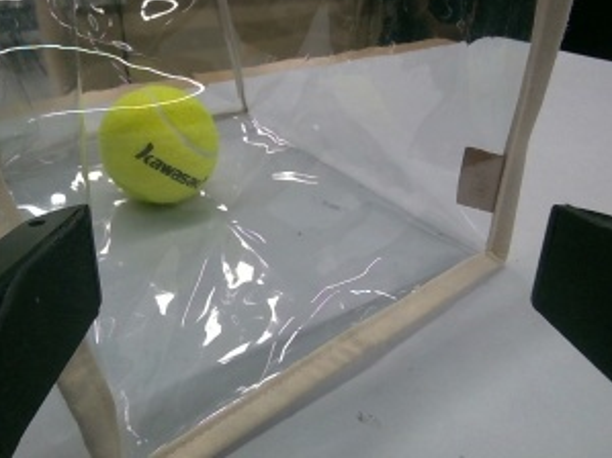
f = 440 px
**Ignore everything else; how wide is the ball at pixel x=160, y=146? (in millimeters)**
63 millimeters

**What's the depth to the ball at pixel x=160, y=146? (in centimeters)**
23.3 centimeters

